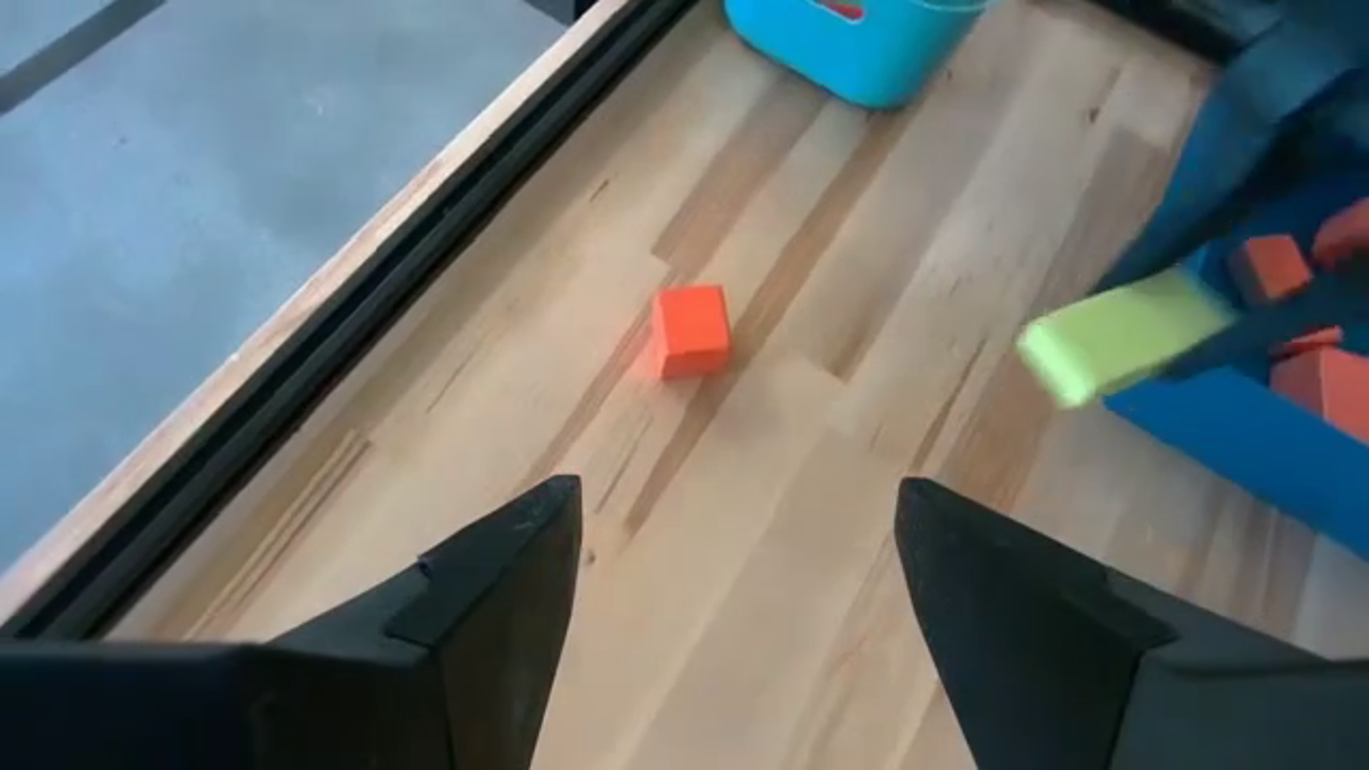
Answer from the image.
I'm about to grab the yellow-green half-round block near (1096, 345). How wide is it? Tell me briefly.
Probably around 2.8 cm.
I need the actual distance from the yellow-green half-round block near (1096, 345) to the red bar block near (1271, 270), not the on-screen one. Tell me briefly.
approx 23.2 cm
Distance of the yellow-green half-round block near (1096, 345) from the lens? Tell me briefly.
Roughly 20.7 cm.
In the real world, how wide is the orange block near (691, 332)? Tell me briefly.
I'd put it at 3.1 cm.
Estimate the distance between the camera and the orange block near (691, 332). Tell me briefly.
Approximately 28.7 cm.
